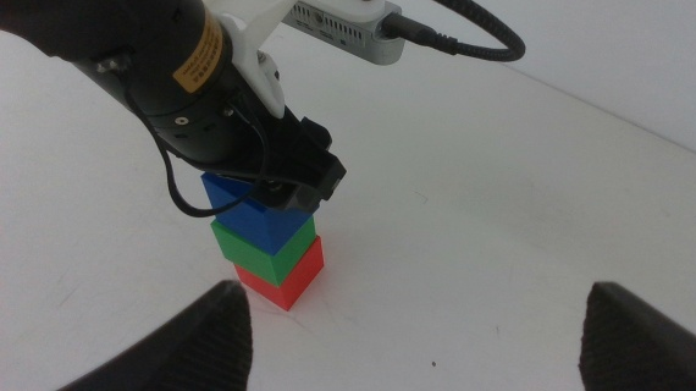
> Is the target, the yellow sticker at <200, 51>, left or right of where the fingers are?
left
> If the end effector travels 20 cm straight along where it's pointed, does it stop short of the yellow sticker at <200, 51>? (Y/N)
N
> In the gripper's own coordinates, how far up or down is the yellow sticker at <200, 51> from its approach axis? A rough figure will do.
4 cm up
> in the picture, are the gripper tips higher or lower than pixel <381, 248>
lower
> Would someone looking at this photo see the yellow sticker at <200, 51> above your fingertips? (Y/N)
Y
